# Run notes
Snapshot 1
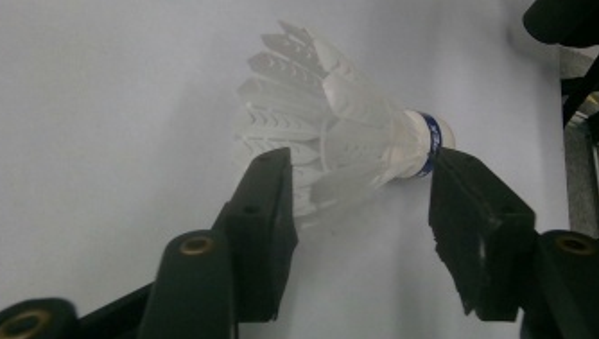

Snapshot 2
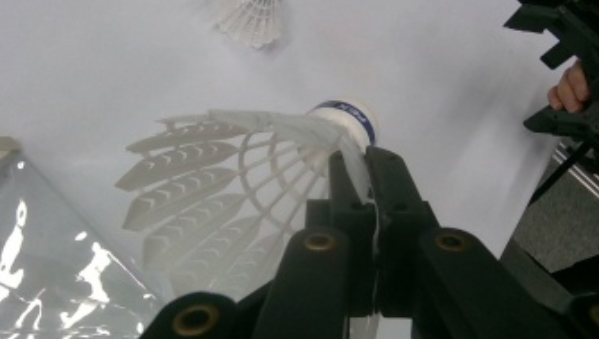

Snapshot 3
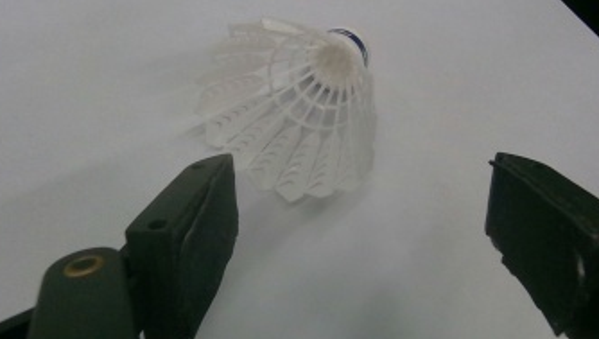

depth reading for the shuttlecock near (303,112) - 7 in
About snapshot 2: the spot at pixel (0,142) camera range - 11 in
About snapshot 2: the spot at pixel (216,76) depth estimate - 14 in
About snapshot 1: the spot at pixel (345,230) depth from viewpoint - 6 in
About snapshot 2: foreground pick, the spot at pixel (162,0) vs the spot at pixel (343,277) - the spot at pixel (343,277)
